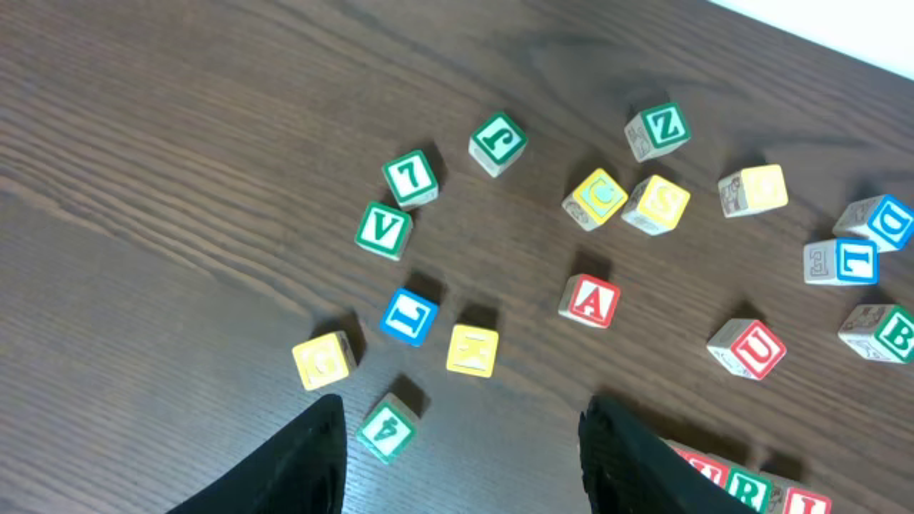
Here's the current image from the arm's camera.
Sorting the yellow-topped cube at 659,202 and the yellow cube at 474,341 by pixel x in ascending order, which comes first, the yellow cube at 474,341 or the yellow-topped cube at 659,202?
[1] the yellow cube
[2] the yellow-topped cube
1
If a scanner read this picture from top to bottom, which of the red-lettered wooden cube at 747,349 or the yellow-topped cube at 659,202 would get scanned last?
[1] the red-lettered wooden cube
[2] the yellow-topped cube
1
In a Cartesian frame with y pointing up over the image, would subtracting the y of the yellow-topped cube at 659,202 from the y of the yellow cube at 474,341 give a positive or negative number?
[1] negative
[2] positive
1
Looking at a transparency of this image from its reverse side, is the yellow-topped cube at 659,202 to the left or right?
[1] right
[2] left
2
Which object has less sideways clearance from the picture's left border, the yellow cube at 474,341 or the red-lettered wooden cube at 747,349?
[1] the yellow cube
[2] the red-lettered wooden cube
1
